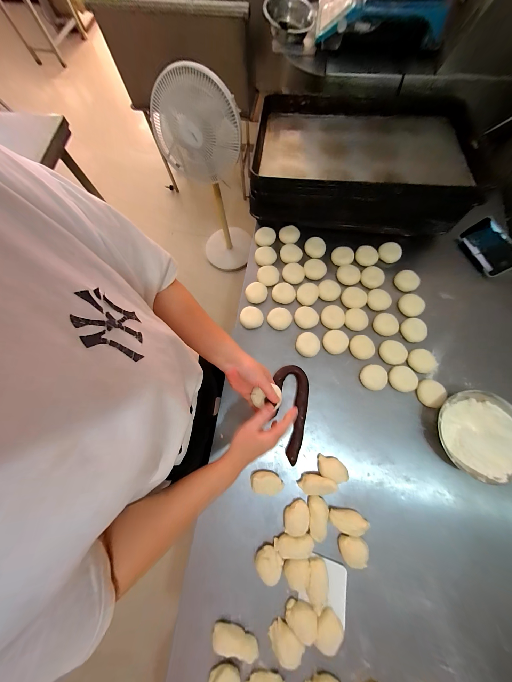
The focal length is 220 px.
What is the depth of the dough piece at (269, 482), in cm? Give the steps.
Edges: (250, 482), (283, 482)
True span ~ 7.5 cm
Span in the image = 283 - 250 = 33 px
Distance from the camera = focal length * true span / span in the image = 220 * 7.5 / 33 = 50.0 cm
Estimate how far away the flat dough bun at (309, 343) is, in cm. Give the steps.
Edges: (308, 331), (308, 357)
True span ~ 6.9 cm
Span in the image = 357 - 331 = 26 px
Distance from the camera = focal length * true span / span in the image = 220 * 6.9 / 26 = 58.4 cm
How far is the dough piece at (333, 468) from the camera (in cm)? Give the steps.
Edges: (317, 460), (348, 476)
True span ~ 8.3 cm
Span in the image = sqrt((348 - 317)**2 + (476 - 460)**2) = 35 px
Distance from the camera = focal length * true span / span in the image = 220 * 8.3 / 35 = 52.2 cm
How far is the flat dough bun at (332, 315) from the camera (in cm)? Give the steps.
Edges: (332, 304), (332, 329)
True span ~ 7.0 cm
Span in the image = 329 - 304 = 25 px
Distance from the camera = focal length * true span / span in the image = 220 * 7.0 / 25 = 61.6 cm
